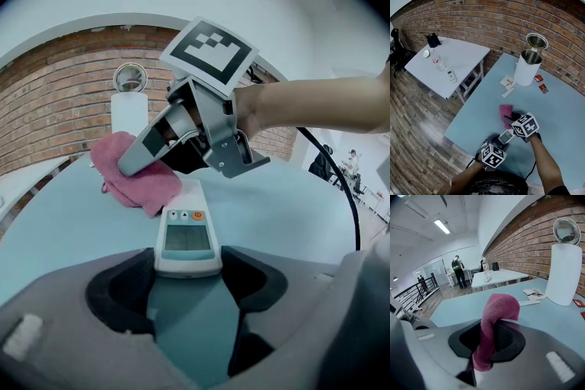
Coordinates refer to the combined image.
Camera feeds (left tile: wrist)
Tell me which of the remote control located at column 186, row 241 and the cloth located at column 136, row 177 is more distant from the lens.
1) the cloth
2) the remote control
1
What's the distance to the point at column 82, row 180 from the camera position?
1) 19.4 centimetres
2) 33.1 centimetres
1
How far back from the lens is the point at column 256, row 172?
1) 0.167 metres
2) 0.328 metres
2
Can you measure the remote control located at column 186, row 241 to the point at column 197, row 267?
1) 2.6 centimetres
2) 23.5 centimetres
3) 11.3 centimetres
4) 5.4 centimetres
1
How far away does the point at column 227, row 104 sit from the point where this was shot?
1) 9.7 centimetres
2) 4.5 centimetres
1
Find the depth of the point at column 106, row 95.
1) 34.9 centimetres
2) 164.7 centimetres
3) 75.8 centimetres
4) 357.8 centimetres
1
